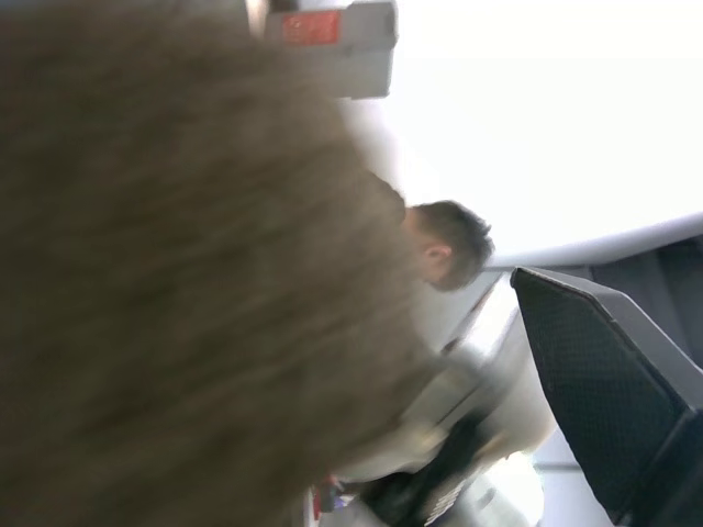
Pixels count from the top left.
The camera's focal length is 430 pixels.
depth of the spot at (618, 307) Answer: 7.3 centimetres, roughly.
Please report the distance between the lens and the spot at (82, 385). Answer: Its depth is about 5.7 centimetres.
What's the depth of the spot at (624, 388) in this frame? Answer: The spot at (624, 388) sits about 6.5 centimetres away.
What depth does the camera see the spot at (632, 400) at? Answer: Roughly 6.4 centimetres.
I want to know how far the spot at (656, 349) is from the camera. Answer: Estimated at 6.5 centimetres.
Does the spot at (71, 134) fall at a range of less than 4.5 centimetres from the camera? Return a boolean. Answer: false
How far is the spot at (656, 349) located from the spot at (618, 307)? Answer: Around 1.0 centimetres.
What distance separates the spot at (82, 385) from the spot at (632, 400)? Answer: I get 7.8 centimetres.
